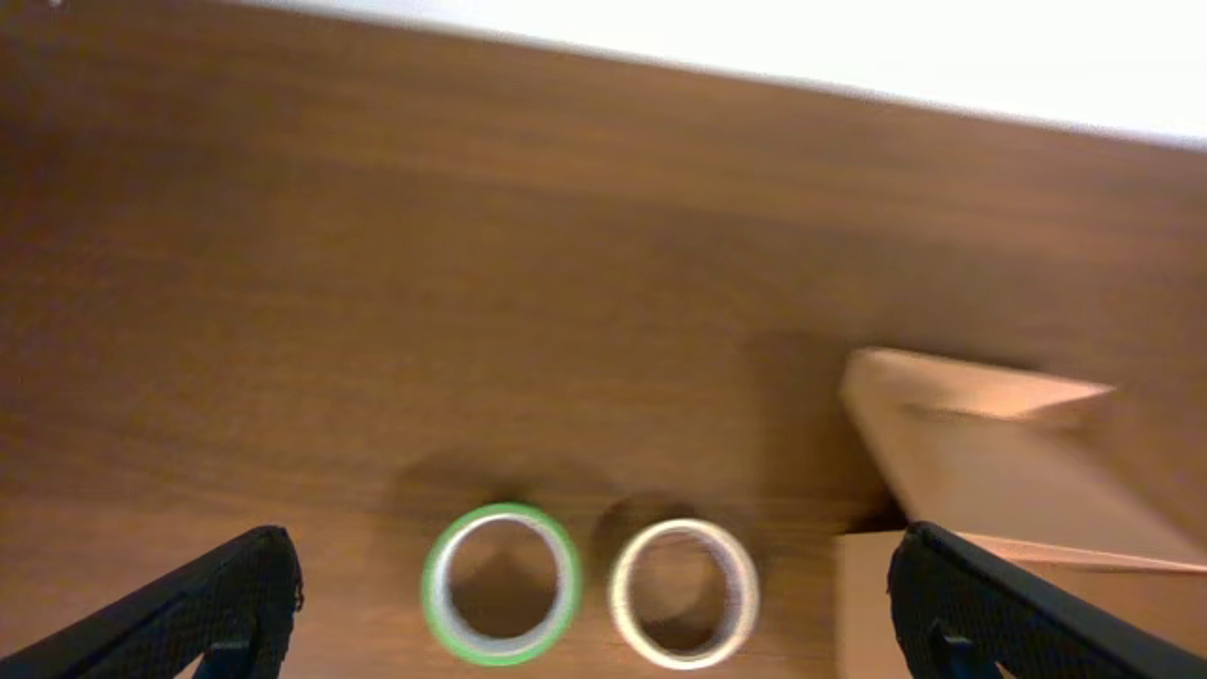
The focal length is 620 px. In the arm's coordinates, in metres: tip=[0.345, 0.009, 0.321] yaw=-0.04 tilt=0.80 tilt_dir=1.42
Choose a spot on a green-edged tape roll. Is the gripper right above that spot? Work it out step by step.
Green-edged tape roll: pixel (493, 651)
Spot straight below the gripper: (550, 555)
Offset right in the image ≈ -0.032 m
Offset up in the image ≈ -0.053 m
Image right, in the arm's axes = (cos(yaw), sin(yaw)) = (cos(-0.04), sin(-0.04)) = (0.999, -0.040)
Image up, in the arm's axes = (-sin(yaw), cos(yaw)) = (0.040, 0.999)
Move = offset right × image right + offset up × image up = -0.032 × (0.999, -0.040) + (-0.053) × (0.040, 0.999) = (-0.034, -0.052) m
Target = tip + move = (0.345, 0.009) + (-0.034, -0.052) = (0.311, -0.043) m
Length of the move = √((-0.034)² + (-0.052)²) = 0.062 m
Lined up (within 0.02 m)? 0.062 ≥ 0.02, so no
